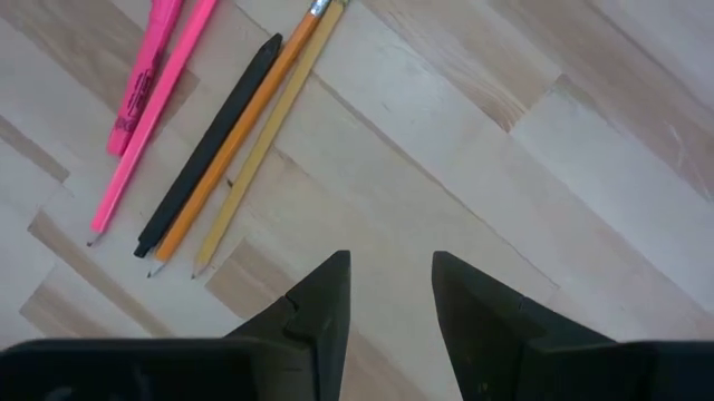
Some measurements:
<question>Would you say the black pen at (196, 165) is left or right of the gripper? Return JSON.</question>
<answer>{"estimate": "left"}</answer>
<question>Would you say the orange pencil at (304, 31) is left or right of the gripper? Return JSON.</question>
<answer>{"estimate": "left"}</answer>
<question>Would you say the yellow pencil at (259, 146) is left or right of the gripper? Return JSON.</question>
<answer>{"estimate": "left"}</answer>
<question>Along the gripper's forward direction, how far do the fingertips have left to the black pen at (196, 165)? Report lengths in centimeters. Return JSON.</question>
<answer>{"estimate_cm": 9.8}</answer>
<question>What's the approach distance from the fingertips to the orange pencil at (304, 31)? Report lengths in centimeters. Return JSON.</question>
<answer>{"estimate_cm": 11.6}</answer>
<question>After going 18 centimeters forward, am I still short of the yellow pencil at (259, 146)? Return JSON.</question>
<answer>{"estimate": false}</answer>
